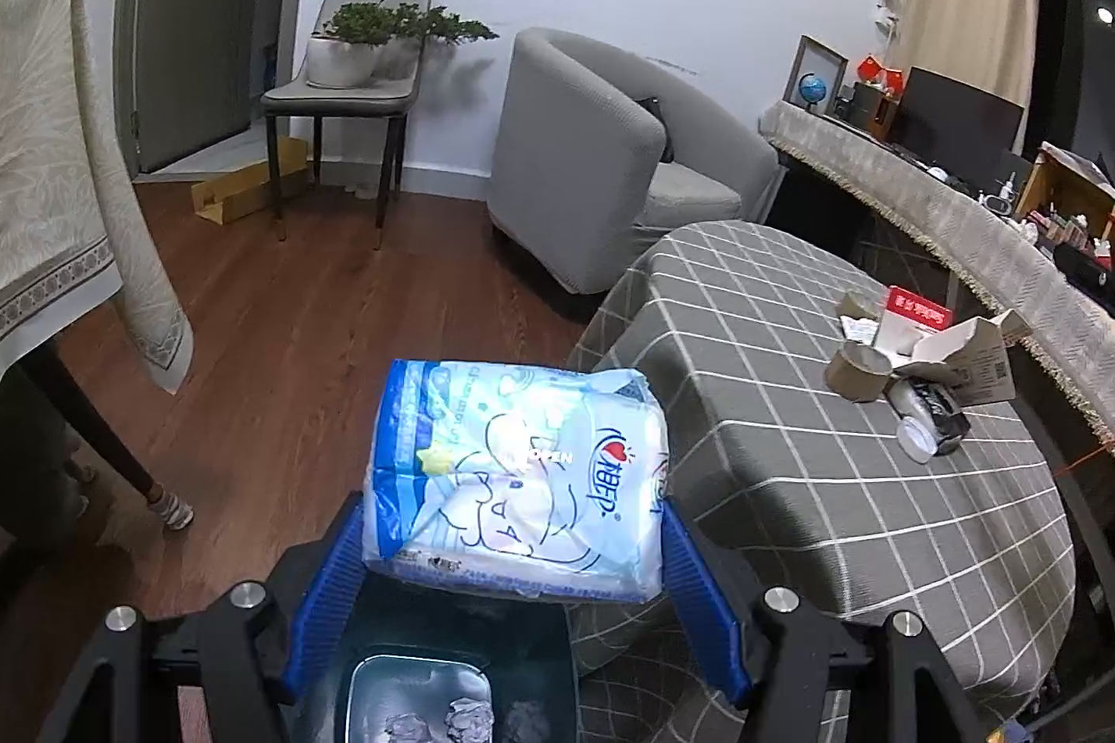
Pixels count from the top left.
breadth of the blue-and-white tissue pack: 69 mm
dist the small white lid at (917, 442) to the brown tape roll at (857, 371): 63 mm
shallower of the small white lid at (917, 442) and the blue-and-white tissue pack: the blue-and-white tissue pack
